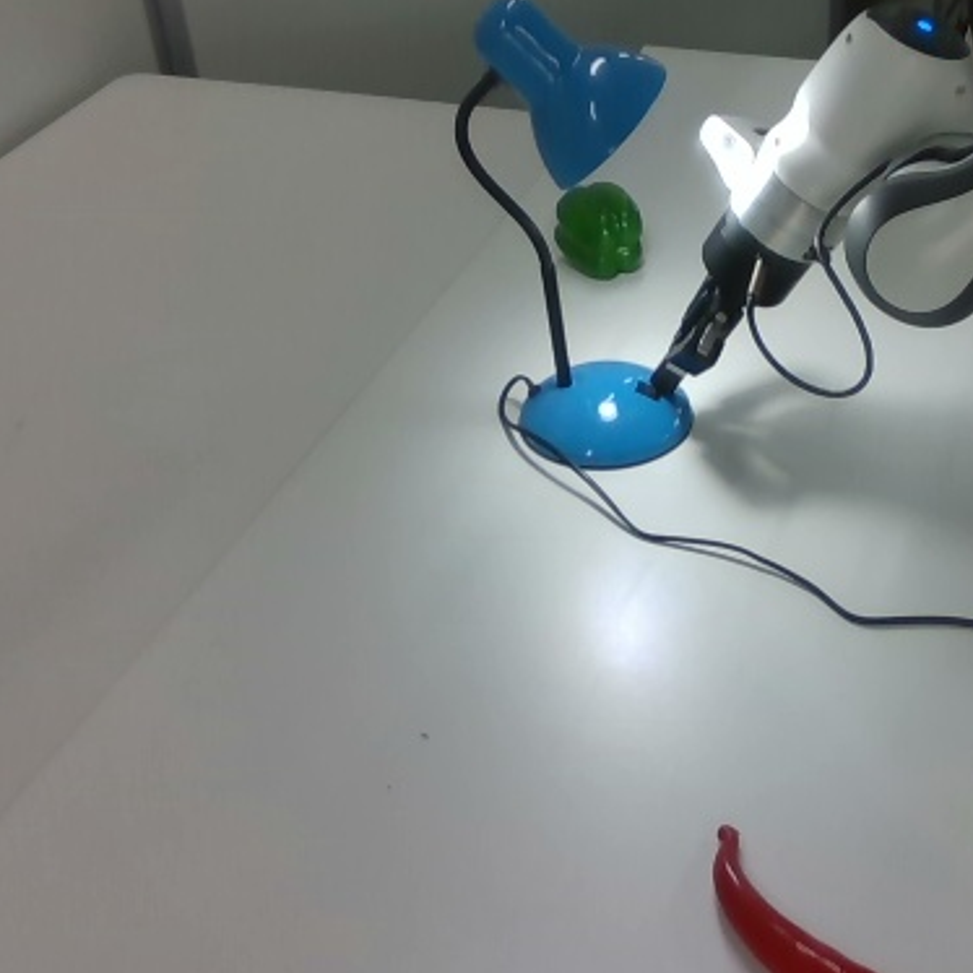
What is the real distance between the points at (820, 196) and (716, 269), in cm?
10.5
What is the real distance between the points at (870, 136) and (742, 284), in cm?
15.3
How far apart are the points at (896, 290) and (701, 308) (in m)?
0.224
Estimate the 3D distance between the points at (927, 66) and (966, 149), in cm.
5.9
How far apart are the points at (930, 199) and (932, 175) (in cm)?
2.1
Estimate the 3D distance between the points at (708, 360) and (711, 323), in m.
0.027
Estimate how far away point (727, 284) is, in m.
1.146
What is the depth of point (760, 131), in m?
1.144
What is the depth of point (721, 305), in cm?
115.6
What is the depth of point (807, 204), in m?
1.081
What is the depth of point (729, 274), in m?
1.141
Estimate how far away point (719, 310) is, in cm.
116.1
